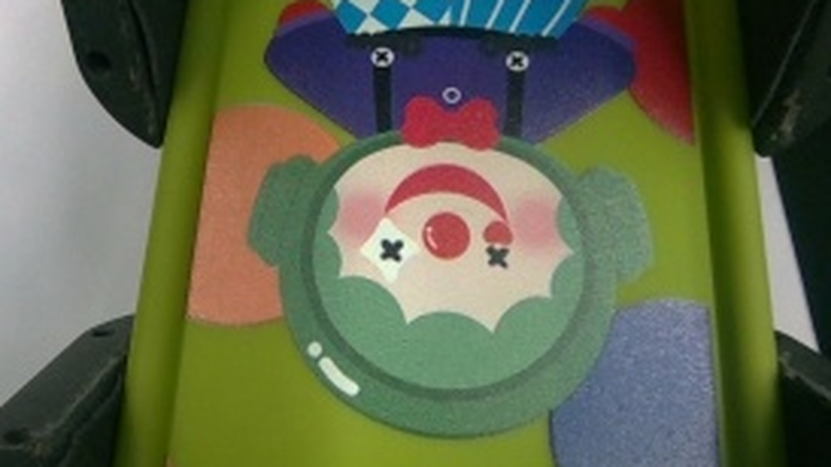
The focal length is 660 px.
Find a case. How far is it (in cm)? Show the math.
Location: (438, 444)
Opposite edges: (141, 306), (768, 306)
Span in the image = 768 − 141 = 627 px
Actual span ≈ 6.3 cm
Distance = focal length × actual span ÷ span in the image = 660 × 6.3 ÷ 627 = 6.6 cm
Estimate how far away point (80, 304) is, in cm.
18.3
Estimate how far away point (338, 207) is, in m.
0.069
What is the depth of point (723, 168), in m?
0.068
